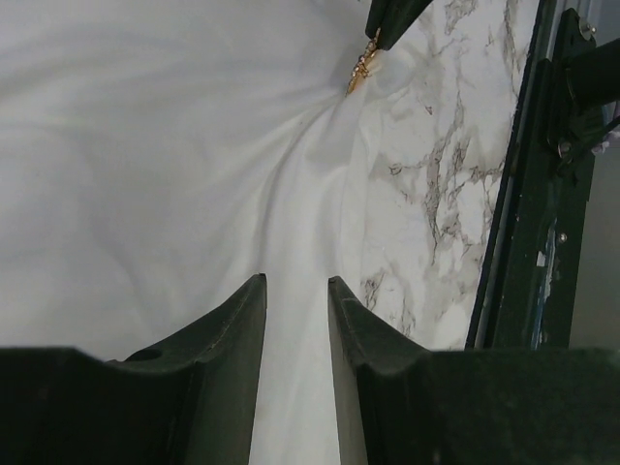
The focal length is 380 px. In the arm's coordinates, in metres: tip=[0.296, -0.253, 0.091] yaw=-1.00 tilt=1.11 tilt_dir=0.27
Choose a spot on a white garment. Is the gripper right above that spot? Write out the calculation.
White garment: at (177, 135)
Going straight down, the gripper lands at: (234, 288)
Error right in the image ≈ -0.035 m
Error up in the image ≈ 0.080 m
Image right, in the arm's axes = (cos(yaw), sin(yaw)) = (cos(-1.00), sin(-1.00)) = (0.540, -0.841)
Image up, in the arm's axes = (-sin(yaw), cos(yaw)) = (0.841, 0.540)
Move = error right × image right + error up × image up = -0.035 × (0.540, -0.841) + 0.080 × (0.841, 0.540) = (0.048, 0.073) m
Target = tip + move = (0.296, -0.253) + (0.048, 0.073) = (0.344, -0.180) m
Distance to move = √(0.048² + 0.073²) = 0.087 m
Lined up (within 0.02 m)? 0.087 ≥ 0.02, so no
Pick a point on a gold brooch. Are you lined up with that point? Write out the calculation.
Gold brooch: at (360, 72)
Going straight down, the gripper lands at: (234, 288)
Error right in the image ≈ 0.034 m
Error up in the image ≈ 0.102 m
Image right, in the arm's axes = (cos(yaw), sin(yaw)) = (cos(-1.00), sin(-1.00)) = (0.540, -0.841)
Image up, in the arm's axes = (-sin(yaw), cos(yaw)) = (0.841, 0.540)
Move = error right × image right + error up × image up = 0.034 × (0.540, -0.841) + 0.102 × (0.841, 0.540) = (0.104, 0.026) m
Target = tip + move = (0.296, -0.253) + (0.104, 0.026) = (0.400, -0.227) m
Distance to move = √(0.104² + 0.026²) = 0.107 m
Lined up (within 0.02 m)? 0.107 ≥ 0.02, so no
